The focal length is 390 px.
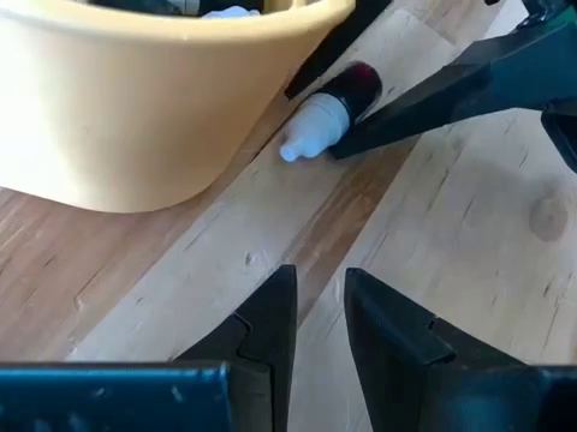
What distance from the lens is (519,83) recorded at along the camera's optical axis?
114 mm

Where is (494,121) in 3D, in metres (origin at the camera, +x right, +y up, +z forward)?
(0.096, 0.044, 0.180)

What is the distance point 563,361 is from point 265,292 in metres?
0.120

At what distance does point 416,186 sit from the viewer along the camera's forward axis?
0.488 feet

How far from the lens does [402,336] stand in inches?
2.66

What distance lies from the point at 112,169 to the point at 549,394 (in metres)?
0.080

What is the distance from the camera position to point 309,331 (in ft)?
0.372

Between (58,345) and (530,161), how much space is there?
0.637 ft

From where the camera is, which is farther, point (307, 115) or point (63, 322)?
point (307, 115)

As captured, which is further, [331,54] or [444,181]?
[444,181]

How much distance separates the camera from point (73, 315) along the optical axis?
3.81 inches

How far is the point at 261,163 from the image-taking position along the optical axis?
0.132 metres

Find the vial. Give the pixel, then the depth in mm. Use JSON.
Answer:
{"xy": [338, 99], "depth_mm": 136}

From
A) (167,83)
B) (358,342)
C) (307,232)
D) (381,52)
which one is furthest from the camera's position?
(381,52)

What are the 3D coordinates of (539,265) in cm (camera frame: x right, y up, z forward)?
(9.9, -2.0, 15.2)

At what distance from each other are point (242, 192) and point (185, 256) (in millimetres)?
28

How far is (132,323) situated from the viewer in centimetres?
10.0

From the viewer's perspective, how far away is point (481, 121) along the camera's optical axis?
177 millimetres
